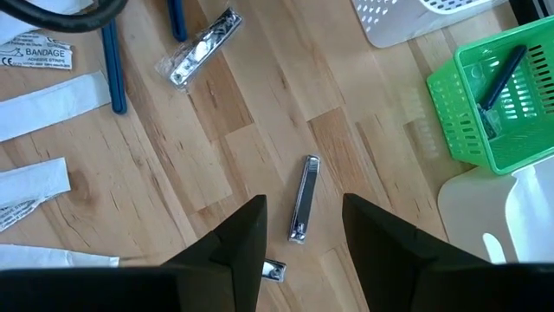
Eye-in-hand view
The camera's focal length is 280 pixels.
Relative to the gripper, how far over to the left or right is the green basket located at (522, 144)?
220 mm right

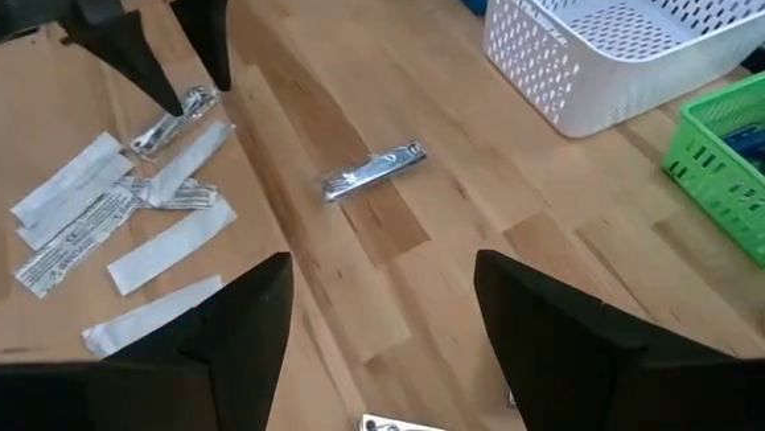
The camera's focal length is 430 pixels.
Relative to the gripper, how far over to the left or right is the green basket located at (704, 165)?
217 mm right

